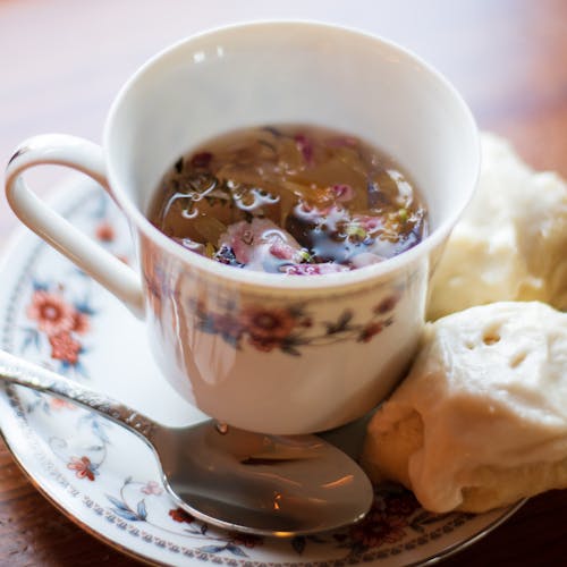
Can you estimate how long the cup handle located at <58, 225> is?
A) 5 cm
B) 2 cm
A
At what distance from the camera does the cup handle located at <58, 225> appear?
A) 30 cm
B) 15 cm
A
